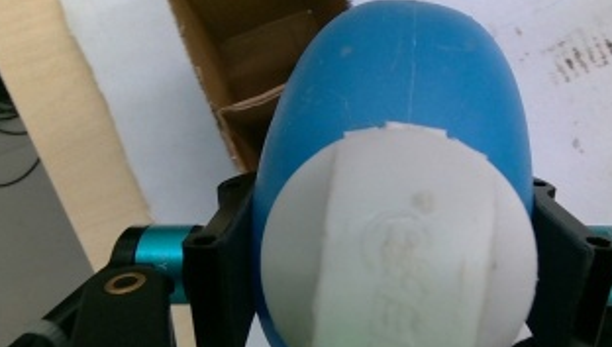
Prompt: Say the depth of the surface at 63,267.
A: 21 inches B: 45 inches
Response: B

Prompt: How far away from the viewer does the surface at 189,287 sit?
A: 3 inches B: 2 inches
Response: A

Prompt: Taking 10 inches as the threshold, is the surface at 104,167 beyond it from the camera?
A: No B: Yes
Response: B

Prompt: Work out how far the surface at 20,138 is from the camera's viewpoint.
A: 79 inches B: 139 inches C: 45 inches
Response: C

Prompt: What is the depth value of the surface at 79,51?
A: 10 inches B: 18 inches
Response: B

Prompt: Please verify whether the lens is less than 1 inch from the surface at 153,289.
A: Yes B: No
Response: B

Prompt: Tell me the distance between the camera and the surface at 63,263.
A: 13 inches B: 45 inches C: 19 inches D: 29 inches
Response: B

